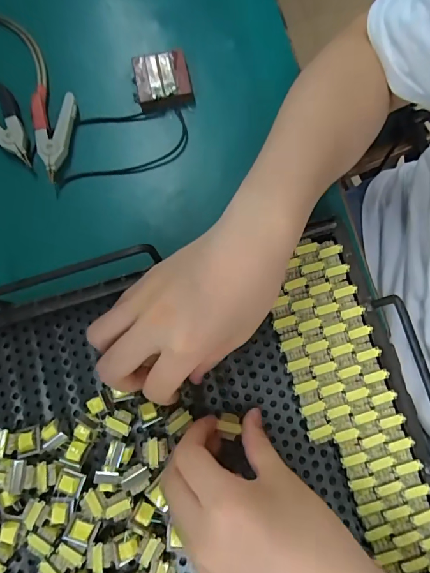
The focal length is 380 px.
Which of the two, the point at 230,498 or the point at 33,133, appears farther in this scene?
the point at 33,133

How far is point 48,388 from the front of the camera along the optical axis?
0.307 meters

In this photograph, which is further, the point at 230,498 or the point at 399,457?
the point at 399,457

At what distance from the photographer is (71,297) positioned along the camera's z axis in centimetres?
30.4

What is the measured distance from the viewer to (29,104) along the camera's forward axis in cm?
34.3

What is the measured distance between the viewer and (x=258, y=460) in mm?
245

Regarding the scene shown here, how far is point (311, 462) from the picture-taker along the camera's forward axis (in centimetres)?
29.0

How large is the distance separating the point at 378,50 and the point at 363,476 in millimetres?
321

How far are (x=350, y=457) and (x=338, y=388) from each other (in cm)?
4.8

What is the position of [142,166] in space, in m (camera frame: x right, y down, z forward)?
(-0.063, -0.106, 0.338)

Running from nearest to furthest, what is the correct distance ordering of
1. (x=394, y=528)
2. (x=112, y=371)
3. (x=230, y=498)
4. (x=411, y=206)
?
(x=230, y=498), (x=112, y=371), (x=394, y=528), (x=411, y=206)

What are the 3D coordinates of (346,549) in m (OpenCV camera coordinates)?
(0.071, 0.142, 0.208)

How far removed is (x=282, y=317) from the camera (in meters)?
0.294

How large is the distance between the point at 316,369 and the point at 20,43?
0.398m

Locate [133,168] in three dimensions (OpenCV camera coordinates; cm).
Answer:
(-7.2, -10.4, 33.9)

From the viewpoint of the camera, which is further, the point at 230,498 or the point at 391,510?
the point at 391,510

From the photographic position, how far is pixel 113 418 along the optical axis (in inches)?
11.19

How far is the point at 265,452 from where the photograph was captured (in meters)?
0.251

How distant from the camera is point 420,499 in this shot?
0.267m

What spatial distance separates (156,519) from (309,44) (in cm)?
43.2

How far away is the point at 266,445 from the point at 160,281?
12.9 centimetres

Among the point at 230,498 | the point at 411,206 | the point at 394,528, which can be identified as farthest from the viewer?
the point at 411,206

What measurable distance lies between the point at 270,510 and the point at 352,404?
106 millimetres
